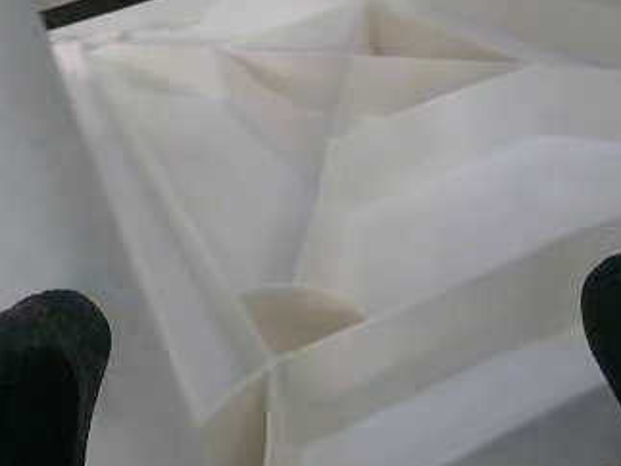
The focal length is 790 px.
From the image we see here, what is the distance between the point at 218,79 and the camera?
0.436 m

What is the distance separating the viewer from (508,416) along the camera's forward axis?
18.1cm

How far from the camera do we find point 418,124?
0.316 metres

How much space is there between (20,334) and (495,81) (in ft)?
0.900

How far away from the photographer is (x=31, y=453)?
0.077 metres

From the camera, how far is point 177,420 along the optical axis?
0.131 m

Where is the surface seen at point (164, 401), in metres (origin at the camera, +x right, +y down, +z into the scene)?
(-0.023, 0.027, 0.127)

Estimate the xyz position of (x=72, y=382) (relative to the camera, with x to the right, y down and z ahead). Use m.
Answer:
(-0.026, 0.016, 0.088)

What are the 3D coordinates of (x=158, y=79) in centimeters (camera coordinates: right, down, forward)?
(-9.0, -9.1, 46.2)

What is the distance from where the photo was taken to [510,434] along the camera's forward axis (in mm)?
178

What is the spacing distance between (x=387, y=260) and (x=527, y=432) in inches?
3.96

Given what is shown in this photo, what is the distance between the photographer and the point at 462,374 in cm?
21.1

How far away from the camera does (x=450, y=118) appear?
1.043ft

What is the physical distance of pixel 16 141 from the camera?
10.2 cm
